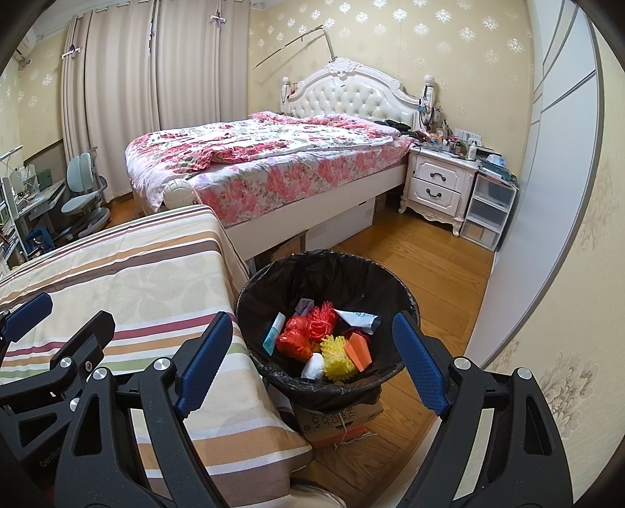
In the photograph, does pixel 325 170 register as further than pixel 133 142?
No

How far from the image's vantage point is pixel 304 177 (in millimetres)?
973

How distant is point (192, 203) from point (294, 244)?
0.61 metres

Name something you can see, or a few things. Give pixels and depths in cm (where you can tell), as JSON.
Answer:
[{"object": "cardboard box", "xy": [336, 418], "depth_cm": 41.4}, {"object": "bin", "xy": [406, 301], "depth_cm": 35.1}, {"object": "trash", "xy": [324, 340], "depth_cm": 37.2}, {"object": "white nightstand", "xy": [438, 188], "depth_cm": 153.1}, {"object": "bed", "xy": [274, 164], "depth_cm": 83.3}, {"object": "white wardrobe", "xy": [547, 195]}]

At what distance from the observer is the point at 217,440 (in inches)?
5.11

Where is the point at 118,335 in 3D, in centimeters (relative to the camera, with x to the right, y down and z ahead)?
(-21.4, 9.1, 18.7)

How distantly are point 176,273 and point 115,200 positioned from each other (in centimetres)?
298.7

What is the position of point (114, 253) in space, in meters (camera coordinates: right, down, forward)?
(-0.342, 0.002, 0.309)

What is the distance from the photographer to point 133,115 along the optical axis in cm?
178.0

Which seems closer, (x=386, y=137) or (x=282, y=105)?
(x=386, y=137)

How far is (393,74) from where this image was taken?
168.2 cm

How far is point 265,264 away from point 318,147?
1.941 ft

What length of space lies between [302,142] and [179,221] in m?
0.78

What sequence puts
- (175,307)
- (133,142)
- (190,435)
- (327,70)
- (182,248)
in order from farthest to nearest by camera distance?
(327,70) > (133,142) > (182,248) > (175,307) > (190,435)

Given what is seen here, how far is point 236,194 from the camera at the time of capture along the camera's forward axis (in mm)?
770

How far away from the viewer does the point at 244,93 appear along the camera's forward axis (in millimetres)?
2684

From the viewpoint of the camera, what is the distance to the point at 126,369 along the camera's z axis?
0.16 meters

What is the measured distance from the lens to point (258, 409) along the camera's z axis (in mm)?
161
